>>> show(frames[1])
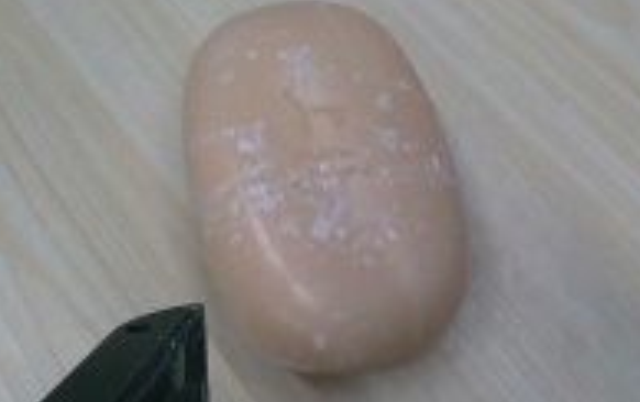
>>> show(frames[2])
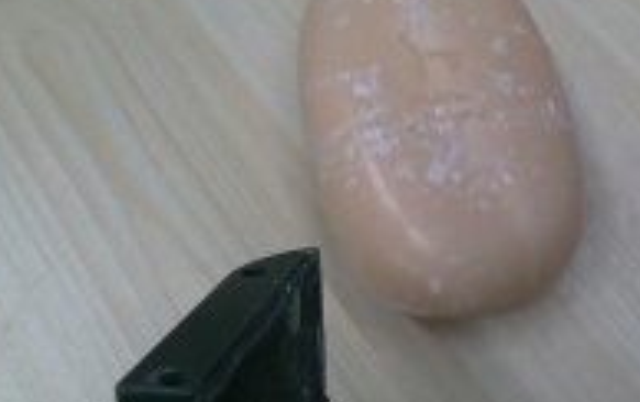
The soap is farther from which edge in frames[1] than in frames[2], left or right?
Right
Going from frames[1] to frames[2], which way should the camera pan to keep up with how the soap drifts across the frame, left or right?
Right
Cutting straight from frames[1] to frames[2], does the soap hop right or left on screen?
Right
